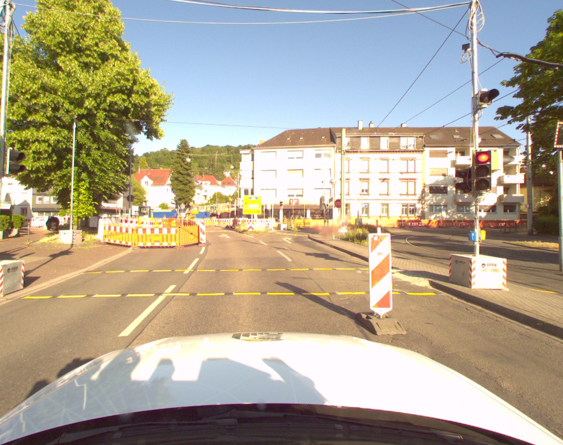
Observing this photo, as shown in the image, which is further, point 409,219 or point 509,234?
point 409,219

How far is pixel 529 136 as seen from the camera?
14685mm

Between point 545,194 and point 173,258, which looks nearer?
point 173,258

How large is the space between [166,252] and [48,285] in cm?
630

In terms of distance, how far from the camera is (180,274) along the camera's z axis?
8031mm

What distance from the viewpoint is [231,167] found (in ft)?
142

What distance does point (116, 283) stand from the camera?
23.1 ft

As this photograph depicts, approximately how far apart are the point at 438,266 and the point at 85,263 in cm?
1106

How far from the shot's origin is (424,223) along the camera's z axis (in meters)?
42.5

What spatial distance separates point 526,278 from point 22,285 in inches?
484

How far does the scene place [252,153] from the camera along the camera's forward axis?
50.6 m

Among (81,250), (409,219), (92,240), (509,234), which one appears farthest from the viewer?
(409,219)

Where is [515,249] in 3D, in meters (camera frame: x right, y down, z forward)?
(11.97, 1.33, 17.40)

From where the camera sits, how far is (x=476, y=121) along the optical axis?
7.03 m

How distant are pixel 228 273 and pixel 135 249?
8.24 m

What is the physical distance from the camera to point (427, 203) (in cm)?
4893

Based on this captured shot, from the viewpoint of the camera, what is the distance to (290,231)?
3016 centimetres

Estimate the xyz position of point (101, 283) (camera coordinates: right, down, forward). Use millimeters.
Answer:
(-4252, 1417, 6976)

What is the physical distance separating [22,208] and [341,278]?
2841 inches

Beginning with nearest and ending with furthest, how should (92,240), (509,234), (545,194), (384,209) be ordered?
(92,240) < (509,234) < (384,209) < (545,194)

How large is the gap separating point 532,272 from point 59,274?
13.5m

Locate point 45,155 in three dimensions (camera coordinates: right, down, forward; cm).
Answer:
(-1094, -305, 1336)

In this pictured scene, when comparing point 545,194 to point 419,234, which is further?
point 545,194
